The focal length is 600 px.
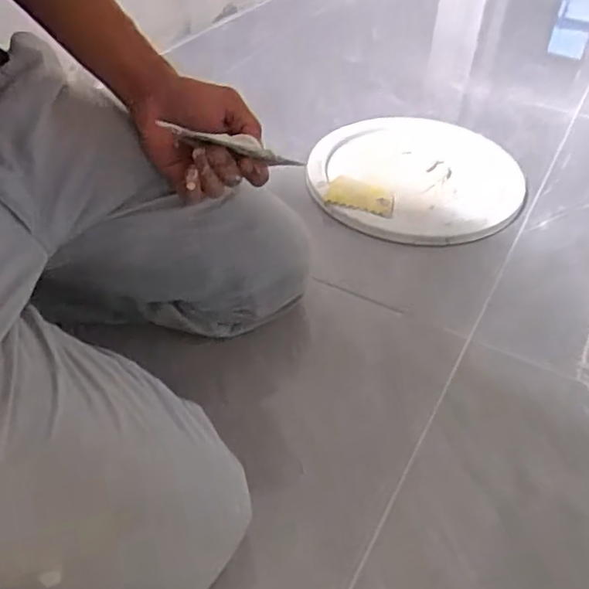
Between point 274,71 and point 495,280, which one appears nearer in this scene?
point 495,280

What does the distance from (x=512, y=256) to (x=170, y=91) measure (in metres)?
0.483

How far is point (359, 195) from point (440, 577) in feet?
1.661

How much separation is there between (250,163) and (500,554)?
38.8 cm

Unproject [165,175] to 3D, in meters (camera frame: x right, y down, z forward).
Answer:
(-0.111, -0.103, 0.515)

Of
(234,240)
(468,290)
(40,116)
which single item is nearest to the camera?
(40,116)

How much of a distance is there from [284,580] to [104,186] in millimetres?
348

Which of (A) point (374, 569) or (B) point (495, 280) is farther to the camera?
(B) point (495, 280)

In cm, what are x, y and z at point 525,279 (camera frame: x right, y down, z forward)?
(28.7, -1.9, 74.6)

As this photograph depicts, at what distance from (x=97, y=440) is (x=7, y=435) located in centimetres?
5.2

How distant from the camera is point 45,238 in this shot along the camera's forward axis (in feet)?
1.400

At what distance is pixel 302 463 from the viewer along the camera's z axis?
0.551m

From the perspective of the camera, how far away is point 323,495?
0.533 metres

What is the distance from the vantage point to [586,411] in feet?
1.960

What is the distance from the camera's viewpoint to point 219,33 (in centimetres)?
123.7

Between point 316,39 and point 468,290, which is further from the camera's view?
point 316,39

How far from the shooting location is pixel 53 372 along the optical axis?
38.2 cm

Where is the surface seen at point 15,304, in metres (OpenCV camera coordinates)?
(-0.180, 0.006, 0.388)

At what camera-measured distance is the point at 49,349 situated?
39.6cm

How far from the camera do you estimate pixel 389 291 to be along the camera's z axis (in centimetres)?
70.5

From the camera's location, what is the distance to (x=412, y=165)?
0.881 m

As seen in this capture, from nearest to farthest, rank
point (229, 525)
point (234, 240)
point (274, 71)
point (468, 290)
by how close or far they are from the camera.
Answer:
point (229, 525), point (234, 240), point (468, 290), point (274, 71)

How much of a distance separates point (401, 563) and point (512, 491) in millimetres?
126
